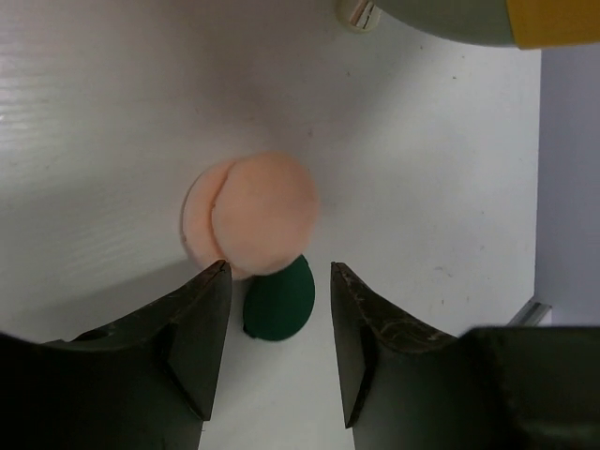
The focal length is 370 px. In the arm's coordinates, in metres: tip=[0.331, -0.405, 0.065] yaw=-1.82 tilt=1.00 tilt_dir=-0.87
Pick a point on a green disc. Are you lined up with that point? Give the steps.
Green disc: at (279, 299)
Going straight down, the gripper lands at: (241, 259)
Error right in the image ≈ 0.033 m
Error up in the image ≈ -0.030 m
Image right, in the arm's axes = (cos(yaw), sin(yaw)) = (cos(-1.82), sin(-1.82)) = (-0.247, -0.969)
Image up, in the arm's axes = (-sin(yaw), cos(yaw)) = (0.969, -0.247)
Move = error right × image right + error up × image up = 0.033 × (-0.247, -0.969) + (-0.030) × (0.969, -0.247) = (-0.037, -0.025) m
Goal = tip + move = (0.331, -0.405) + (-0.037, -0.025) = (0.294, -0.430) m
Length of the move = √((-0.037)² + (-0.025)²) = 0.045 m
Lined up (within 0.02 m)? 0.045 ≥ 0.02, so no
